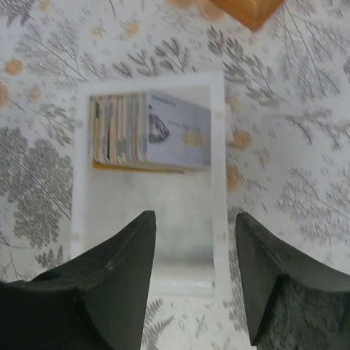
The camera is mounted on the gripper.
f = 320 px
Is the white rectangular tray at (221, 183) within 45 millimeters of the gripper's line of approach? No
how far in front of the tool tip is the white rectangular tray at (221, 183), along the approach Roughly 2.5 inches.
